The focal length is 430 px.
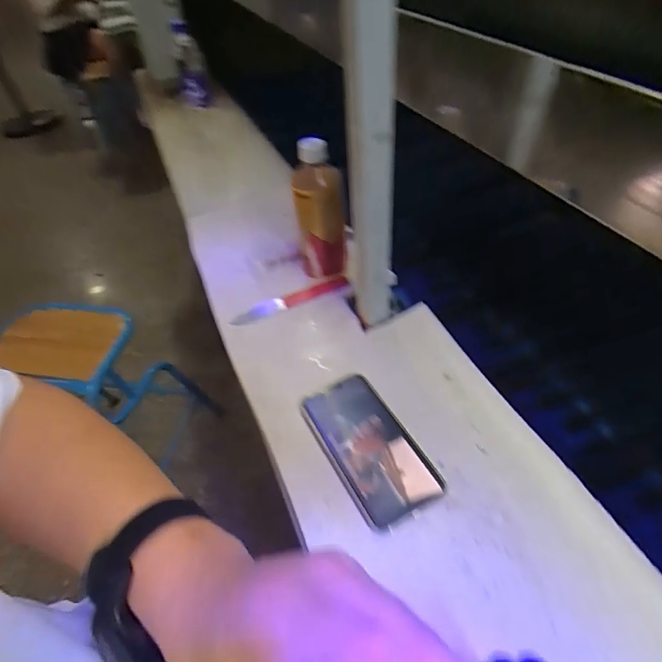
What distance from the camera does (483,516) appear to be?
389 millimetres

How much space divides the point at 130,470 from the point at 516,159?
497 mm

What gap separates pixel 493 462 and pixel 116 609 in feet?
1.096

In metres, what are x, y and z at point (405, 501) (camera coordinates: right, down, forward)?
(0.068, 0.156, 0.397)

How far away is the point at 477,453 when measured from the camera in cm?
43.0

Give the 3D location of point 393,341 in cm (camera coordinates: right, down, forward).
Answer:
(7.7, 1.2, 53.2)

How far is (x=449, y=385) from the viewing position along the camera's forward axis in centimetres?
49.2

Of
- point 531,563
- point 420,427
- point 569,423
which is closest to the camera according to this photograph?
point 531,563

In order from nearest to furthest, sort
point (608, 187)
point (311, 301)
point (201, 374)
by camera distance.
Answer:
1. point (311, 301)
2. point (608, 187)
3. point (201, 374)

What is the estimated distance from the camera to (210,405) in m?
1.405

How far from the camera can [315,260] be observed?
610 millimetres

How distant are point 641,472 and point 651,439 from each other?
3.8cm

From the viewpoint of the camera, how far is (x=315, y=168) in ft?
1.790

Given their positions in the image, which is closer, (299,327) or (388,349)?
(388,349)

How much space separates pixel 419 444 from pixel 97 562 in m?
0.295

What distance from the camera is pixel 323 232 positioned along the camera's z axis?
63.4cm

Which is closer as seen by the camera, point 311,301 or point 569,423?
point 569,423

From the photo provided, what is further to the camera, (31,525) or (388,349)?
(388,349)

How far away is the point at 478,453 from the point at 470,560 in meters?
0.102

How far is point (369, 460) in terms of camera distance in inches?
16.70

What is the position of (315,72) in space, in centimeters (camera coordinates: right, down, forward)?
(-3.0, -51.3, 85.8)

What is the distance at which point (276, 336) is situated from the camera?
0.569m

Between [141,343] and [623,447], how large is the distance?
1.498 meters
